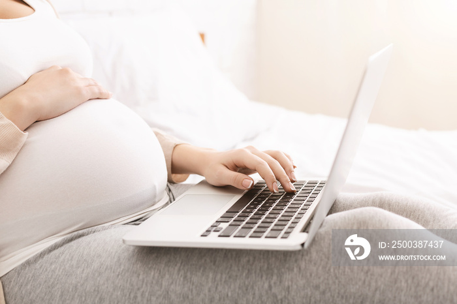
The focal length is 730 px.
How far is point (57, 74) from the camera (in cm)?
106.7
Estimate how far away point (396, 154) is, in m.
1.481
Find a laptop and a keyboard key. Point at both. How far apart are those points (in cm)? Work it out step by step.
Laptop: pixel (264, 205), depth ≈ 98.6 cm
Keyboard key: pixel (242, 201), depth ≈ 101.1 cm
Gap in the image plane ≈ 2.9 cm
Depth gap = 101.1 - 98.6 = 2.5 cm
Straight-line distance = √(gap in the image plane² + depth gap²) = √(2.9² + 2.5²) = 3.8 cm
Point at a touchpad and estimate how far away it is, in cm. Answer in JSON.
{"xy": [198, 205], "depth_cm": 101.6}
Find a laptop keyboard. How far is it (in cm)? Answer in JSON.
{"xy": [266, 212], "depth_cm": 94.7}
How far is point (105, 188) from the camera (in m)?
1.003
